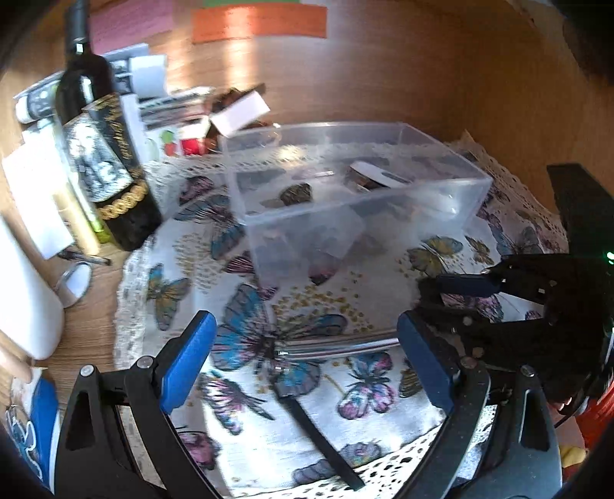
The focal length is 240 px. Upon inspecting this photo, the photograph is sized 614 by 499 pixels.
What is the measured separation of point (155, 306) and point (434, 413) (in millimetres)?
221

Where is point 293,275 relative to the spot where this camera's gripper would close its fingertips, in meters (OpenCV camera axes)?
(-0.011, -0.014, 0.052)

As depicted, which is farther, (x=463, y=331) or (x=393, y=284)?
(x=393, y=284)

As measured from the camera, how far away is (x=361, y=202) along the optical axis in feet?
0.476

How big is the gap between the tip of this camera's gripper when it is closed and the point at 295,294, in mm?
46

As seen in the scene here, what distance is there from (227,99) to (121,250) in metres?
0.229

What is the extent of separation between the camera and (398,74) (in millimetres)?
338

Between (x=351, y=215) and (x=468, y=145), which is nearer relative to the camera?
(x=351, y=215)

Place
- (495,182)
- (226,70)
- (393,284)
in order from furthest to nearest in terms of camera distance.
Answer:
(495,182)
(226,70)
(393,284)

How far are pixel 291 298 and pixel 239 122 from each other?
0.778 feet

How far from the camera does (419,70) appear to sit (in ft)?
1.100

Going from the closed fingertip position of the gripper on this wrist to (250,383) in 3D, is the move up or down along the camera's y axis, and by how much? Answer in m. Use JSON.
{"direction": "down", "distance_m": 0.050}

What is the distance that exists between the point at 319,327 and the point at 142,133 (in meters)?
0.260

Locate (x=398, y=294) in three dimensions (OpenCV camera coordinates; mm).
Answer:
(73, 37, 178)

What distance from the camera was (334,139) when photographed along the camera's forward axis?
28.2 centimetres

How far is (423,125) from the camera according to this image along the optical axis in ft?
1.426

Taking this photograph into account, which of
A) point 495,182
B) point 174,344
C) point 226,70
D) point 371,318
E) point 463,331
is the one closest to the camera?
point 174,344

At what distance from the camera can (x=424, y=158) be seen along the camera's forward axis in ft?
0.910

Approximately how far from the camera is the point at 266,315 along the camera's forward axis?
16.2 centimetres

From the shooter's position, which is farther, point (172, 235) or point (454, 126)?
point (454, 126)

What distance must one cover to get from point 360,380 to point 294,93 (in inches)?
15.61

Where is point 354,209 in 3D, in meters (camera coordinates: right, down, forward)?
(0.030, -0.025, 0.148)

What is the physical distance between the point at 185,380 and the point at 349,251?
0.148m

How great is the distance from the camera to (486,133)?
1.097 feet

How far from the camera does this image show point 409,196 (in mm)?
161

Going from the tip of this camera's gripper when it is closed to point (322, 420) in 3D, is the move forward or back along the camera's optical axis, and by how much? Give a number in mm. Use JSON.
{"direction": "back", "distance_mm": 19}

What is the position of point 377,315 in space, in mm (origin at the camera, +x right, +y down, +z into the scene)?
(52, 50, 165)
